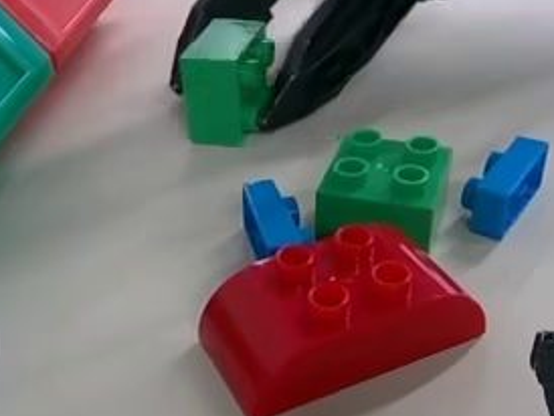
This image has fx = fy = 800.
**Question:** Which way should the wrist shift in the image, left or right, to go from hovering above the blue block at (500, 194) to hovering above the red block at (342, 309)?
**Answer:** left

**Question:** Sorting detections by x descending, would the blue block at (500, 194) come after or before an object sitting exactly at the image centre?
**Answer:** before

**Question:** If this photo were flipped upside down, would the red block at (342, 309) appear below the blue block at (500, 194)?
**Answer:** no

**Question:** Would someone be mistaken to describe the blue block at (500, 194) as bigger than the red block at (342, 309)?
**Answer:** yes

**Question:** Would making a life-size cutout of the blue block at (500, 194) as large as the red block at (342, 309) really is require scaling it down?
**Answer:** no

